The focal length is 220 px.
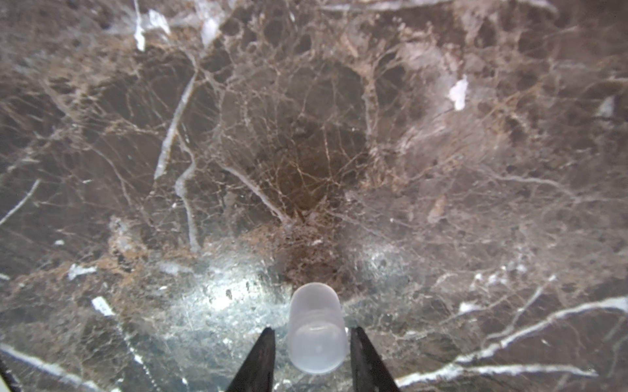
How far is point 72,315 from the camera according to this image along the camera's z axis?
0.355 ft

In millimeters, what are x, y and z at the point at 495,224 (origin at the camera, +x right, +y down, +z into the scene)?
(89, 13, 107)

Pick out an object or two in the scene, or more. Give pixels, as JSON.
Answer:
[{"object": "clear cap", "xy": [314, 305]}]

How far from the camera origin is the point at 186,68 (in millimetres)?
86

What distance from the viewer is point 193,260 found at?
0.343ft

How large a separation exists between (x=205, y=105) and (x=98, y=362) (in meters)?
0.14

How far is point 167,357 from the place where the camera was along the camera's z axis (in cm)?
11.6

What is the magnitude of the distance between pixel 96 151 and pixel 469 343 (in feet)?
0.67

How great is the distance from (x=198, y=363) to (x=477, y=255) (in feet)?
0.51

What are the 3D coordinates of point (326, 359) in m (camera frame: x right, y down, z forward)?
(0.006, 0.061, 0.088)

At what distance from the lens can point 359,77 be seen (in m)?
0.09

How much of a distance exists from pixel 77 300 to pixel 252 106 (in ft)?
0.40

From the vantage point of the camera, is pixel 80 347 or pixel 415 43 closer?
pixel 415 43

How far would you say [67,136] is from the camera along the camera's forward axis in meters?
0.09

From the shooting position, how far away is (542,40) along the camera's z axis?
0.293 feet

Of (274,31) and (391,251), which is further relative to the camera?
(391,251)

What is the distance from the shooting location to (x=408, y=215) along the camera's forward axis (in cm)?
10.4
